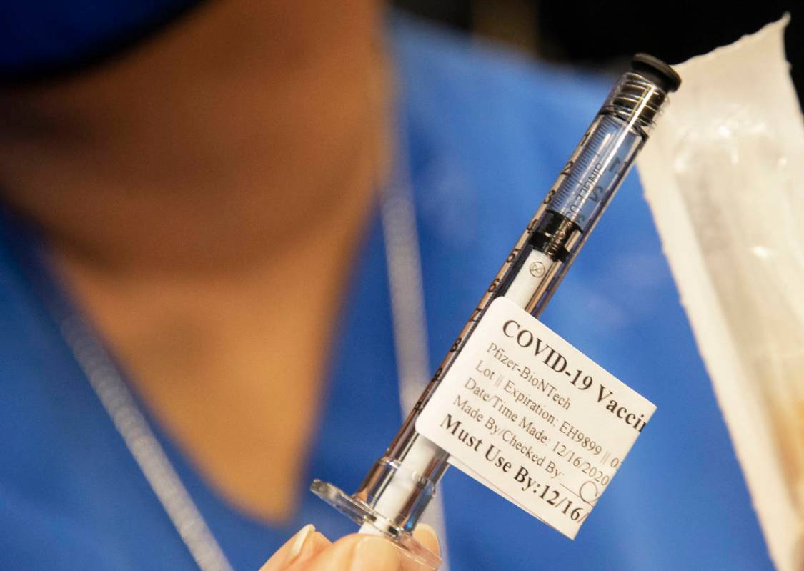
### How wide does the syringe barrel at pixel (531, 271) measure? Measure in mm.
9 millimetres

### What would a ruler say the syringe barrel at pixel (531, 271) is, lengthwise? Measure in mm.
85 millimetres

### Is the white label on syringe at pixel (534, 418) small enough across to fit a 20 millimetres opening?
No

